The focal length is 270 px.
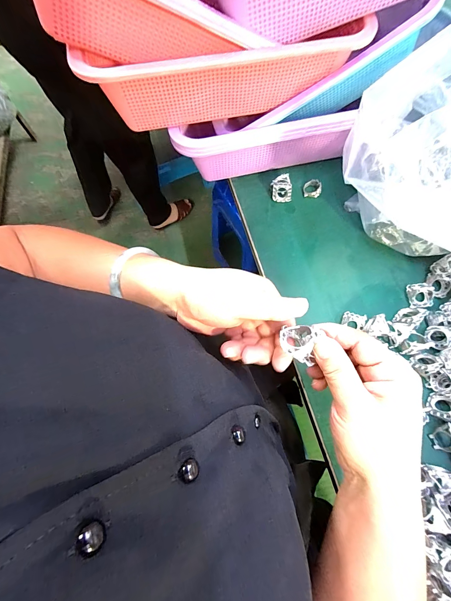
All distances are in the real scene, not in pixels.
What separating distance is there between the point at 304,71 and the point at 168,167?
0.979 meters

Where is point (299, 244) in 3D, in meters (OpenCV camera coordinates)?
(0.101, -0.075, 0.366)

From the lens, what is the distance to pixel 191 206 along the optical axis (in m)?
1.274

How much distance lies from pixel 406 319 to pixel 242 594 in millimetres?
291

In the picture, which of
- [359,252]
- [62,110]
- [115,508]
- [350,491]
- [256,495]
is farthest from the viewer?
[62,110]

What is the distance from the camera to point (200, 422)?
159 millimetres

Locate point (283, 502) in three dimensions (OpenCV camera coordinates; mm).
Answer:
(37, 124, 164)

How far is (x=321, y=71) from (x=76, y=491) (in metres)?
0.411

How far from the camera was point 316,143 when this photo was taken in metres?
0.364

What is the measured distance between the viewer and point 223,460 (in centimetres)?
15.3

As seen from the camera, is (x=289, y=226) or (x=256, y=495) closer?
(x=256, y=495)

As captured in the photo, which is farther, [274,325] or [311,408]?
[311,408]

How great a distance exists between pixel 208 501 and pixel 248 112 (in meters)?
0.385

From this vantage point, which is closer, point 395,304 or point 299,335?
point 299,335

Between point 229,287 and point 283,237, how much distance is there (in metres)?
0.193

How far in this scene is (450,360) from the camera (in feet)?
0.886

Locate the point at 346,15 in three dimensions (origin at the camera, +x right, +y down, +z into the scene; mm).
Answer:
(118, -275, 265)

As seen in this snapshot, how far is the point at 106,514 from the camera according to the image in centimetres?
11.2

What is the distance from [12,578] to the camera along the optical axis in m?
0.090

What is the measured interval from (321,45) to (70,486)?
1.247ft

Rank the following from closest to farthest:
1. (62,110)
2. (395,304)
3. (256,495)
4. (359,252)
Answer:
(256,495) → (395,304) → (359,252) → (62,110)

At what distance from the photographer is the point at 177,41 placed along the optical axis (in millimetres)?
253

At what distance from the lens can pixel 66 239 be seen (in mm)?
277
